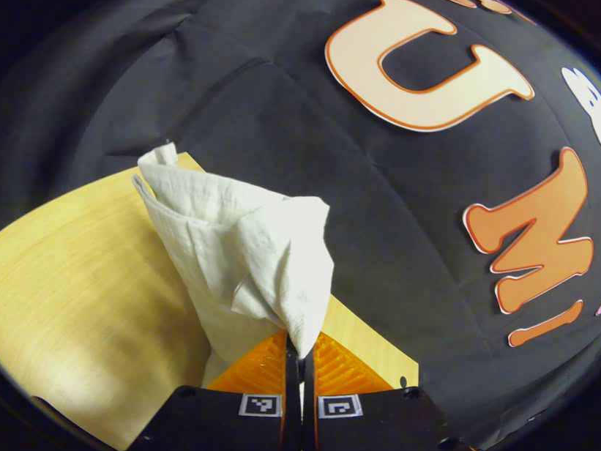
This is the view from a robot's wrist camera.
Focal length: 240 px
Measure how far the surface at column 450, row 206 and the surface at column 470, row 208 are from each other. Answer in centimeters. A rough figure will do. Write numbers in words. Four centimetres
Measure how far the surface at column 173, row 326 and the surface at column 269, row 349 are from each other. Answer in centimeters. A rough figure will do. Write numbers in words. Twenty-nine centimetres
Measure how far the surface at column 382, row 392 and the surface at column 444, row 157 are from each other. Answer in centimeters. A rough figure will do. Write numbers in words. Thirty-nine centimetres
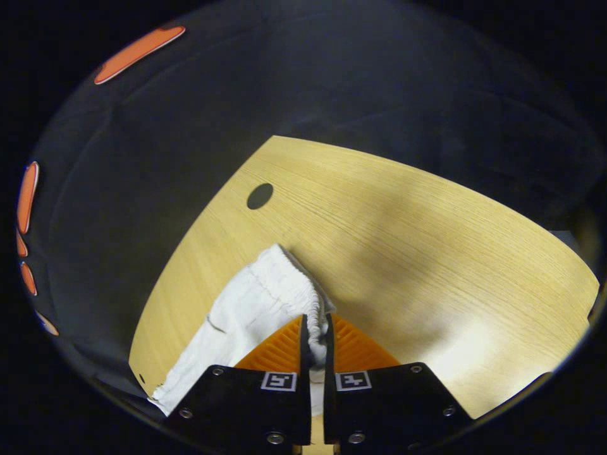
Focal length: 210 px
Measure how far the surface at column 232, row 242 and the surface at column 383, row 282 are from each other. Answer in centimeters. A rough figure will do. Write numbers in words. Twenty-one centimetres
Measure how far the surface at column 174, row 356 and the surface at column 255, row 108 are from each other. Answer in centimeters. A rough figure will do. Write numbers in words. Fifty-four centimetres
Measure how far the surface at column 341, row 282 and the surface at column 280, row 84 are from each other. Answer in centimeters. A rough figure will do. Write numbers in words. Forty-two centimetres
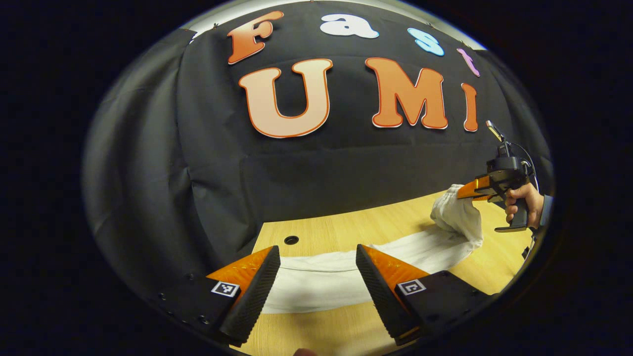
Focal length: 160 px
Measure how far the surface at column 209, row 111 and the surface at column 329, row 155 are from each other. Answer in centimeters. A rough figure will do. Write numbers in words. Fifty-three centimetres
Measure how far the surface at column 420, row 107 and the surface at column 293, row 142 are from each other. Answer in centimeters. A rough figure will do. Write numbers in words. Fifty-one centimetres
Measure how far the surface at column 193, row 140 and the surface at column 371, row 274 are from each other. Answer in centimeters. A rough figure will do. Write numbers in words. Sixty-nine centimetres
